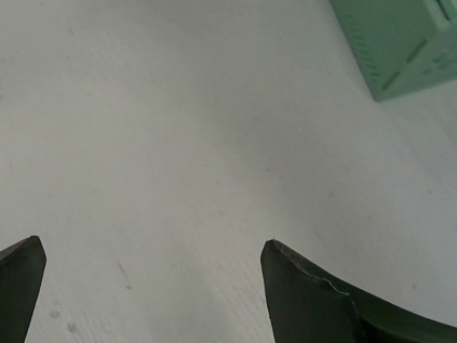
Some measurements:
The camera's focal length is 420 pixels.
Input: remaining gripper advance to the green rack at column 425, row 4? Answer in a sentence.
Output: Ignoring sideways offset, the green rack at column 425, row 4 is ahead of the fingertips along the gripper's pointing direction by 156 millimetres.
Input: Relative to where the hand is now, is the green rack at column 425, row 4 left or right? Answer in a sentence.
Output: With the gripper as reference, the green rack at column 425, row 4 sits to the right.
